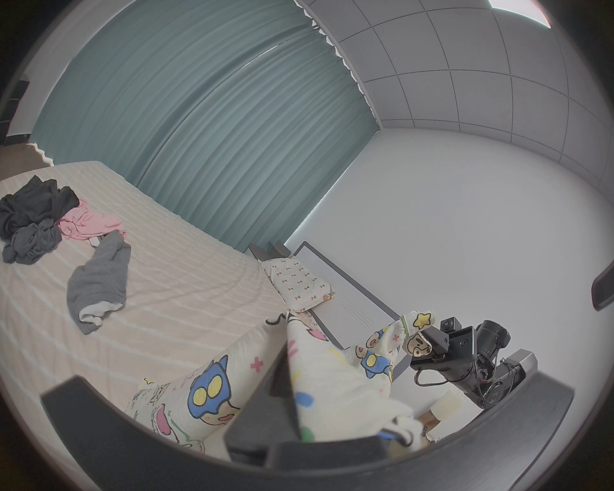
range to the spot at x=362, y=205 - 5 ft.
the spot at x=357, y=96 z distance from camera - 5 ft.
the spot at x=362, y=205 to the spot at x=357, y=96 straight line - 5 ft.
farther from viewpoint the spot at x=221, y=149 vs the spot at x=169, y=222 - The spot at x=221, y=149.
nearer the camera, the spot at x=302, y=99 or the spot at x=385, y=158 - The spot at x=302, y=99.
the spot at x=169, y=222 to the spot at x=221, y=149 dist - 3 ft.
